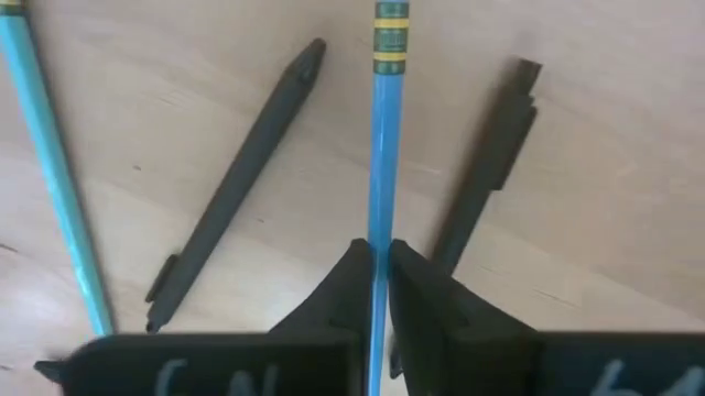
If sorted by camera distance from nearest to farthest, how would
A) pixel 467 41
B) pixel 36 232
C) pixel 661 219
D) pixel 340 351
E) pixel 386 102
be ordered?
pixel 340 351, pixel 386 102, pixel 467 41, pixel 661 219, pixel 36 232

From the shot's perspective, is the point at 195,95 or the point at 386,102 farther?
the point at 195,95

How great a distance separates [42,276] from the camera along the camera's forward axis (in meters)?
0.161

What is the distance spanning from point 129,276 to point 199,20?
0.378ft

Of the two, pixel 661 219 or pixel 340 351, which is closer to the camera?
pixel 340 351

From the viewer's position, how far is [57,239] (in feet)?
0.491

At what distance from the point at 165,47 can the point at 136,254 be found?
0.089m

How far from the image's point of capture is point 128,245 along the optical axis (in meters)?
0.149

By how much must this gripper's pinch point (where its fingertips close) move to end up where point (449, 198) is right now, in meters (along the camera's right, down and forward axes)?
(0.025, -0.018, 0.019)

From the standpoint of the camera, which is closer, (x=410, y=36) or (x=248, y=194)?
(x=410, y=36)

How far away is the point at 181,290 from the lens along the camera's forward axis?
0.153m

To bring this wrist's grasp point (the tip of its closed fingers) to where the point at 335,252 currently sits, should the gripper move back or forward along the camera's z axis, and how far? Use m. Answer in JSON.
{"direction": "forward", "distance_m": 0.034}

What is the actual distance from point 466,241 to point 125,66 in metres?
0.131

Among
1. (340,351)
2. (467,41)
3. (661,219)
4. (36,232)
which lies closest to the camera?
(340,351)

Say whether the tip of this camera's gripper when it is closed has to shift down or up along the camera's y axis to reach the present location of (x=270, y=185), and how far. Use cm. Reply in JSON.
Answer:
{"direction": "up", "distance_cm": 2.2}

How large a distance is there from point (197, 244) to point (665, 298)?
190 mm

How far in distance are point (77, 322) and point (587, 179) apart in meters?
0.233

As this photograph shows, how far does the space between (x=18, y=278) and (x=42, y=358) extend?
0.057 m

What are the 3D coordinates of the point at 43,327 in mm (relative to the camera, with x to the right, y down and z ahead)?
(-155, 66, 177)

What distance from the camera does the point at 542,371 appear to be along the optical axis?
39 mm

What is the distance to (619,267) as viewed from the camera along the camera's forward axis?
13.8 cm

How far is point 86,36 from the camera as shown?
11.0 cm

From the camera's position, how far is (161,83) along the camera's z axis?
0.116 metres

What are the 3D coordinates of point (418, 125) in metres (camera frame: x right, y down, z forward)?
(0.022, -0.023, 0.117)

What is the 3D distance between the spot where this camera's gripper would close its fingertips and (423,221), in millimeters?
31

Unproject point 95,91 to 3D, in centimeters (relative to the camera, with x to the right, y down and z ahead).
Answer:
(-8.6, -3.5, 11.8)

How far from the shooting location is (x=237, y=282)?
15.4cm
